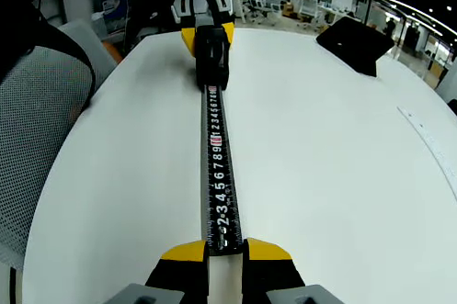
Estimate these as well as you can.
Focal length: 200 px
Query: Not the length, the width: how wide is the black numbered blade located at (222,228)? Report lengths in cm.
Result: My estimate is 2.4 cm.
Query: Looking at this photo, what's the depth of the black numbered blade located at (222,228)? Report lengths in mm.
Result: 124 mm, roughly.
